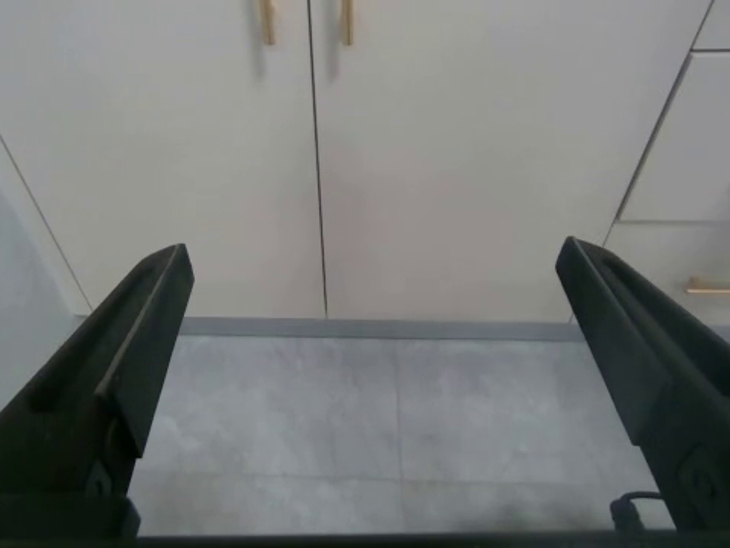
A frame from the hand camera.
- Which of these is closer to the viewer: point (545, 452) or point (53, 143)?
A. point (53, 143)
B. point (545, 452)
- A
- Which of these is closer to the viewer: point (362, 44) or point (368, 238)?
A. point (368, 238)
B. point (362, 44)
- B
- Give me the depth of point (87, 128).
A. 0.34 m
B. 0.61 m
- B
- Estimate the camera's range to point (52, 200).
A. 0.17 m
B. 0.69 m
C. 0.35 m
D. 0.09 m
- B
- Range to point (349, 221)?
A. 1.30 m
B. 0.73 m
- B
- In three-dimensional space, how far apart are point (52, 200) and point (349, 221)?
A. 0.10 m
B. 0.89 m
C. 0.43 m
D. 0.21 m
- C
